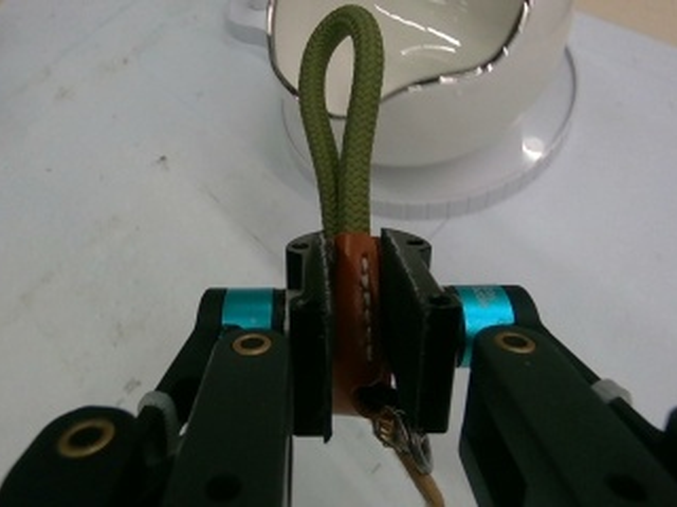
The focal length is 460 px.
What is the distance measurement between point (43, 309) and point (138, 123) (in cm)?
14.0

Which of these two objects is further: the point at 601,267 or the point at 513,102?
the point at 601,267

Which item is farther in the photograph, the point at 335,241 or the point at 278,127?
the point at 278,127

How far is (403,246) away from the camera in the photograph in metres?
0.10

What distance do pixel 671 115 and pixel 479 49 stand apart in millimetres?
106

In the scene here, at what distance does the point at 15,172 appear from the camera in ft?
1.02

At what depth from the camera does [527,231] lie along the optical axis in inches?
9.23

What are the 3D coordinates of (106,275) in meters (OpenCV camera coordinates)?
(-0.135, 0.013, 0.260)

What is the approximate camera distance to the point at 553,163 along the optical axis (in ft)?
0.82

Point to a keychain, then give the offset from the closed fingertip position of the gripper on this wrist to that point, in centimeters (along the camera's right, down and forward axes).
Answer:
(356, 307), offset (0.3, 0.5, -1.7)

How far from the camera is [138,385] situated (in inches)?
8.93

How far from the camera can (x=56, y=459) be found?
1.97 inches

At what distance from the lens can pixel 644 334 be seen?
0.20 m

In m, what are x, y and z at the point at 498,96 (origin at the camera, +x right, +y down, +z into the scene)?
(0.061, -0.061, 0.181)

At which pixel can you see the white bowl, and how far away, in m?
(493, 96), 0.180 m

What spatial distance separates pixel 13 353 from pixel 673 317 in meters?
0.33

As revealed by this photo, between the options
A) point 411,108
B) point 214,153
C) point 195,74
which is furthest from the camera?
point 195,74

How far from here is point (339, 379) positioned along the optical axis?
0.09 m
